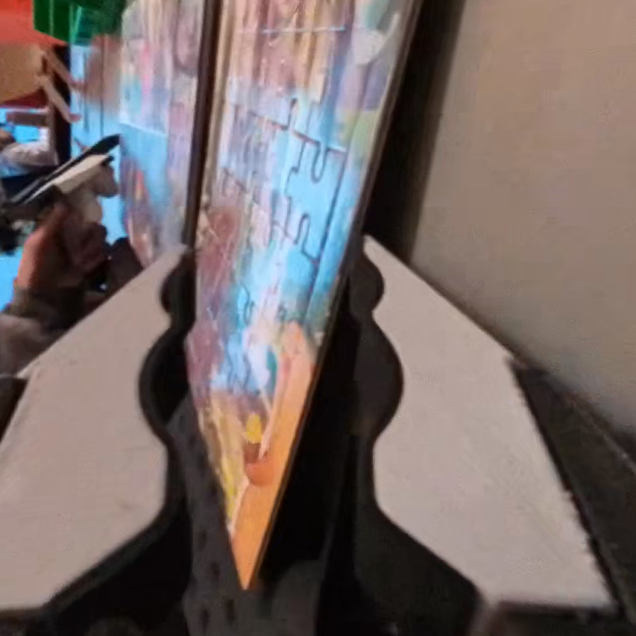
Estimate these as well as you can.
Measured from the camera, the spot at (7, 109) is 120 in away.
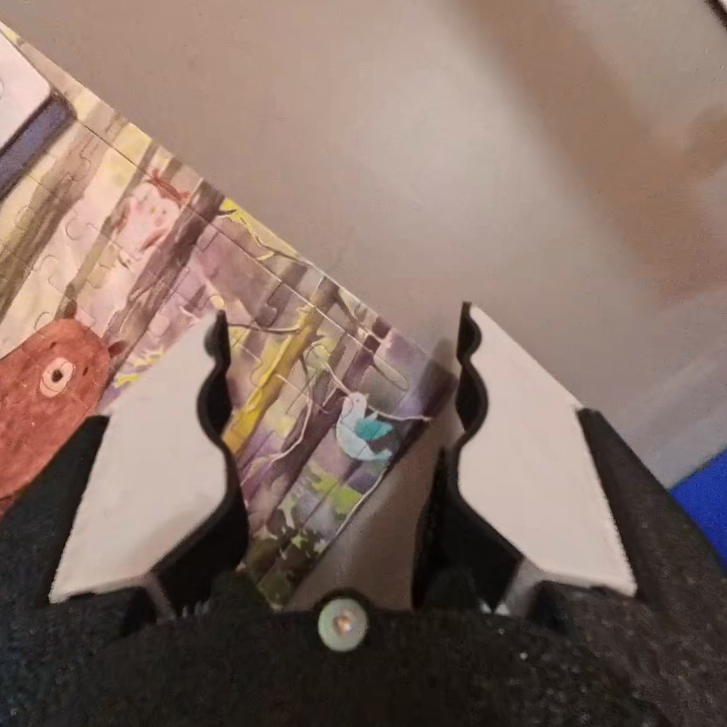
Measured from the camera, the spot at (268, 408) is 7 in away.
